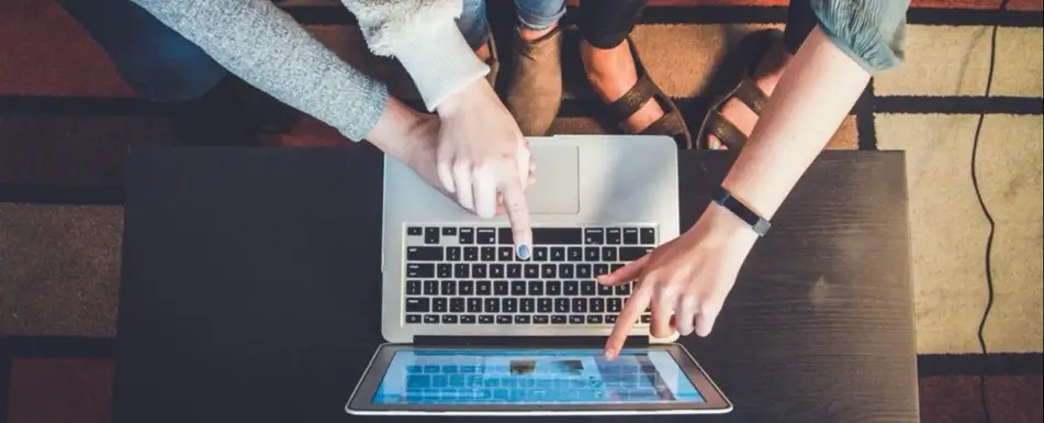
Q: Let me know the depth of the laptop seen at <536, 300>. A rough figure will do.
A: 1.2 metres
Q: Let me know the depth of the wristwatch seen at <741, 210>. A rough figure will do.
A: 1.1 metres
Q: Let me know the depth of the brown leather sandal seen at <739, 91>. A rough figure will do.
A: 1.6 metres
Q: Let me know the depth of the laptop keyboard seen at <514, 280>. A rough figure will do.
A: 1.2 metres
Q: Let me know the depth of the spot at pixel <899, 114>. A rough figure will do.
A: 1.7 metres
Q: Let me know the depth of the spot at pixel <961, 137>. A rough figure will do.
A: 1.7 metres
Q: If you measured straight from the laptop seen at <536, 300> to the spot at pixel <344, 221> with a ruler, what would you get? A rough figure will do.
A: 0.2 metres
